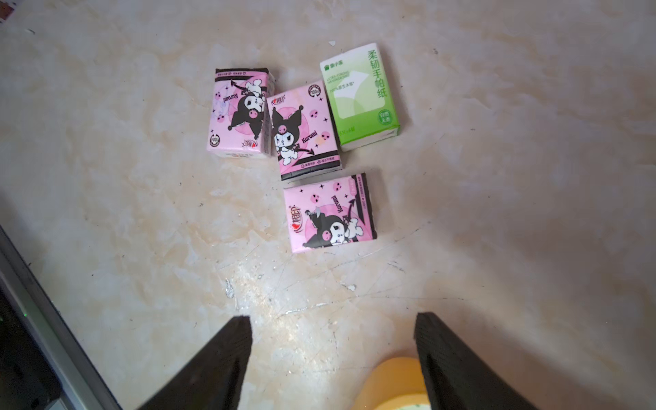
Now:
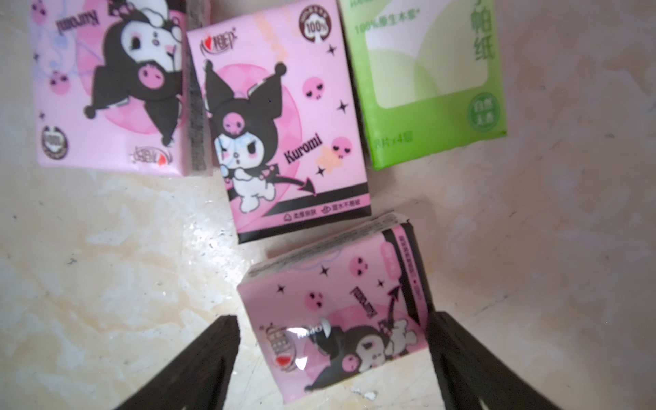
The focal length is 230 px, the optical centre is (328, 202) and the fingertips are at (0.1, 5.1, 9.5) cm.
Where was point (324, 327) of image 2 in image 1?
[317, 212]
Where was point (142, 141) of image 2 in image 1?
[247, 137]
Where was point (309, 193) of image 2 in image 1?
[312, 155]
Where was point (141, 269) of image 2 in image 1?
[232, 207]
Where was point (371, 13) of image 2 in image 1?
[335, 85]
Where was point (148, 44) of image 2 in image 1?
[253, 103]
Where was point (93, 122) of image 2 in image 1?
[230, 131]
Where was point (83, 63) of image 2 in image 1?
[230, 111]
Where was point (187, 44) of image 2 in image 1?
[266, 102]
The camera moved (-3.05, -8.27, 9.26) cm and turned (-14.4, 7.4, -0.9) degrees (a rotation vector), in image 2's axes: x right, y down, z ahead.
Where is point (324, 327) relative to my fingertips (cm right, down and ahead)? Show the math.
Match in image 1: (317, 212)
Lens distortion: small
Without the rotation = (317, 212) rotated by (14.4, -7.4, 0.9) degrees = (286, 153)
Shift in y = 153 - 327 = -174 px
Pixels from centre = 153 - 202 = -49 px
Depth = (focal length · move down - pixels from centre · move ahead) / shift = (230 · (-8.27) - (-49) · 9.26) / (-174) = (-1902.1 - (-453.74)) / (-174) = -1448.36 / (-174) = 8.3 cm
Right of the camera ≈ -0.2 cm
Down from the camera ≈ 4.2 cm
Offset = (right, down, depth) - fingertips = (-0.2, 4.2, 8.3) - (0.1, 5.1, 9.5) = (-0.3, -0.9, -1.2) cm
Between the fingers? maybe
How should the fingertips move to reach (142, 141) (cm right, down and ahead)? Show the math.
Match in image 1: (247, 137)
Lens distortion: small, but non-square pixels can throw off triangulation
Estimated depth ≈ 8.2 cm
Right of the camera ≈ -6.7 cm
Down from the camera ≈ -2.0 cm
Offset = (right, down, depth) - fingertips = (-6.7, -2.0, 8.2) - (0.1, 5.1, 9.5) = (-6.8, -7.1, -1.3) cm
Between the fingers? no
